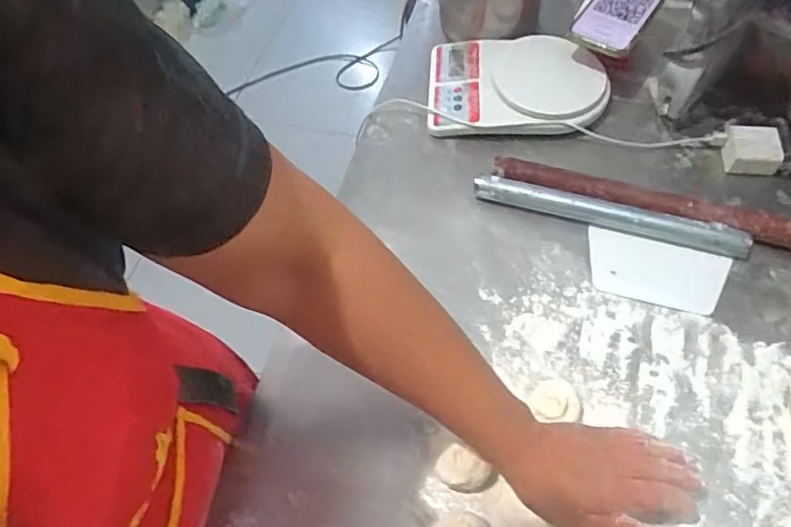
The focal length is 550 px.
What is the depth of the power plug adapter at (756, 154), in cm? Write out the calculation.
Opposite edges: (720, 152), (784, 153)
Real size: about 7.4 cm
Apparent size = sqrt((784 - 720)^2 + (153 - 152)^2) = 64 px
Depth = focal length * real size / apparent size = 550 * 7.4 / 64 = 63.6 cm
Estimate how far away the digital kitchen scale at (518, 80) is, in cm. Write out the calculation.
Opposite edges: (428, 87), (610, 84)
Real size: about 22.5 cm
Apparent size = sqrt((610 - 428)^2 + (87 - 84)^2) = 182 px
Depth = focal length * real size / apparent size = 550 * 22.5 / 182 = 68.0 cm
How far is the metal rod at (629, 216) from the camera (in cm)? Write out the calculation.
Opposite edges: (474, 185), (752, 248)
Real size: about 30.8 cm
Apparent size = sqrt((752 - 474)^2 + (248 - 185)^2) = 285 px
Depth = focal length * real size / apparent size = 550 * 30.8 / 285 = 59.4 cm
